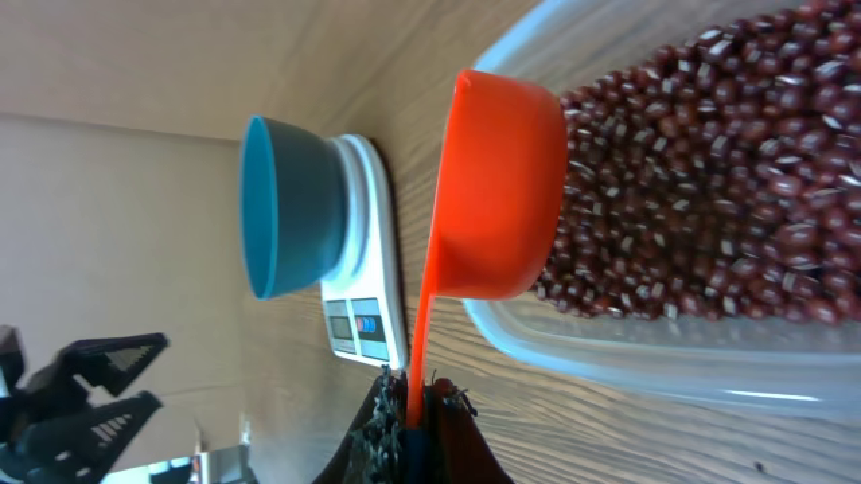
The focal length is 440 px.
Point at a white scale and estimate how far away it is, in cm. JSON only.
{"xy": [359, 289], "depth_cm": 39.8}
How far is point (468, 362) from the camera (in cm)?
29.9
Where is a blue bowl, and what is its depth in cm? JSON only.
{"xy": [291, 186], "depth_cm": 33.2}
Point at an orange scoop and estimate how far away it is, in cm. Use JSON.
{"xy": [501, 182], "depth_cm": 10.5}
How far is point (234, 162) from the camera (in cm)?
110.0
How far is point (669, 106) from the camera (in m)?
0.15
